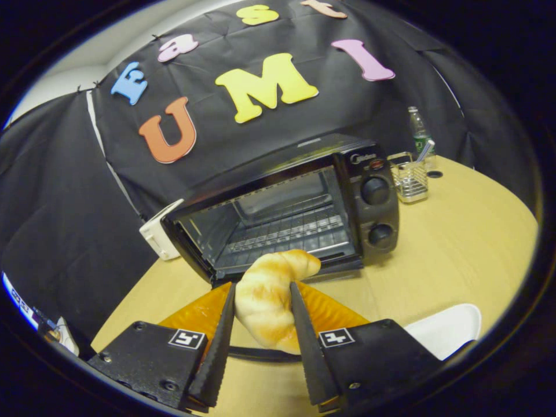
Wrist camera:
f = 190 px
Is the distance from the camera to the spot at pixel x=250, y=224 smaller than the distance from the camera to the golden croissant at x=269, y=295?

no

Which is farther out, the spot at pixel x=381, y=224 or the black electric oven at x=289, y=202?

Farther: the black electric oven at x=289, y=202

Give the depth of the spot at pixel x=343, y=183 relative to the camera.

Close to 22 centimeters.

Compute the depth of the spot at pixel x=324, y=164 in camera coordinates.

That's 21 centimeters.

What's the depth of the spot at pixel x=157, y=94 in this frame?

I'd estimate 58 centimeters.

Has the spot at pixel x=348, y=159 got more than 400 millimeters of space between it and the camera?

no

